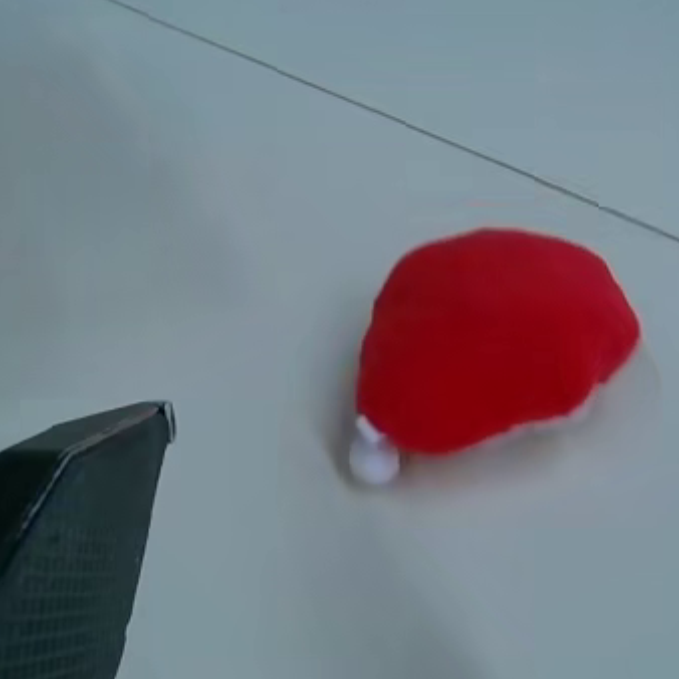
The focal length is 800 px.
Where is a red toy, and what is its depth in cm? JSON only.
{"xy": [491, 338], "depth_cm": 17.4}
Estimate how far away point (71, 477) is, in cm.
7.1
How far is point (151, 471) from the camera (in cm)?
9.5
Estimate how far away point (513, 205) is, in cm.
28.3
